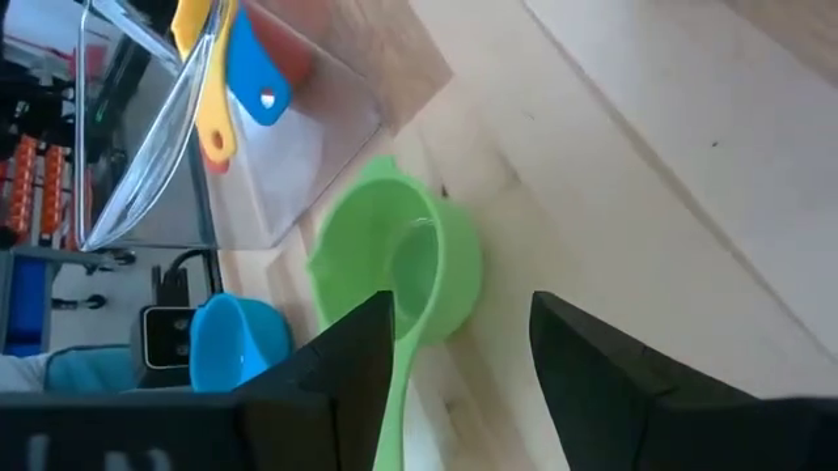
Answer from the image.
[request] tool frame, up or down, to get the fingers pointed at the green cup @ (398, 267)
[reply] down
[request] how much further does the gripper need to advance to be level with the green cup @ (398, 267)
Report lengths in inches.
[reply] 3.7
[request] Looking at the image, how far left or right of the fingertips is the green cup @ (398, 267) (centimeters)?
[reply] left 2.3
